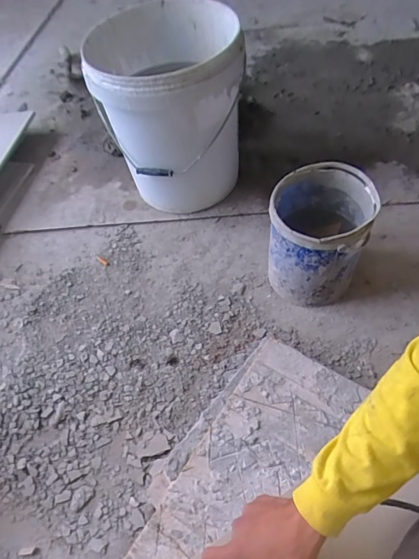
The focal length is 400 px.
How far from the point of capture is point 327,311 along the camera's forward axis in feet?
2.48

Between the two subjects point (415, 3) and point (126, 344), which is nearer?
point (126, 344)

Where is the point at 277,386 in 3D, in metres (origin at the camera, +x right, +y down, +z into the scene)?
(0.108, 0.170, 0.623)

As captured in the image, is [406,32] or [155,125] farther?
[406,32]

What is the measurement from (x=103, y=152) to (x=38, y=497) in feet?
2.67

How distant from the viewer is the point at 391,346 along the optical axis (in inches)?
27.51

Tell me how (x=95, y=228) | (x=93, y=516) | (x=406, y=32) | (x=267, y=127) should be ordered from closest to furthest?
(x=93, y=516) < (x=95, y=228) < (x=267, y=127) < (x=406, y=32)

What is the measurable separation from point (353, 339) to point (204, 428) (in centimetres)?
31.3

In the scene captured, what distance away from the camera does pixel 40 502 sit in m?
0.60

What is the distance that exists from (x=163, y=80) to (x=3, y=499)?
0.70 metres

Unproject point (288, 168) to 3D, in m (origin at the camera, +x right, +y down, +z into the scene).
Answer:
(0.187, -0.258, 0.980)

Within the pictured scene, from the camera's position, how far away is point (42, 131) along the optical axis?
3.813 feet

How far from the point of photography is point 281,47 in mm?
1254

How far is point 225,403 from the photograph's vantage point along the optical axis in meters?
0.61

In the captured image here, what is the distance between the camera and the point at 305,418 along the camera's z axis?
23.19 inches

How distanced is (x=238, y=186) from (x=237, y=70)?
0.26 m

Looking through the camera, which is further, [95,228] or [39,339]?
[95,228]

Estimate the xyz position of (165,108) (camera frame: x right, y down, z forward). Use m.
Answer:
(-0.074, -0.284, 0.708)

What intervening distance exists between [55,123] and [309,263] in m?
0.88

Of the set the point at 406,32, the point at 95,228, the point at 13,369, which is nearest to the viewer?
the point at 13,369

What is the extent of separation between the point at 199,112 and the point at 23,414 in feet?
1.99

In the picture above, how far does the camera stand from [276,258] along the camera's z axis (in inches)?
28.07

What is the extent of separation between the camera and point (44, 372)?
73.3 centimetres
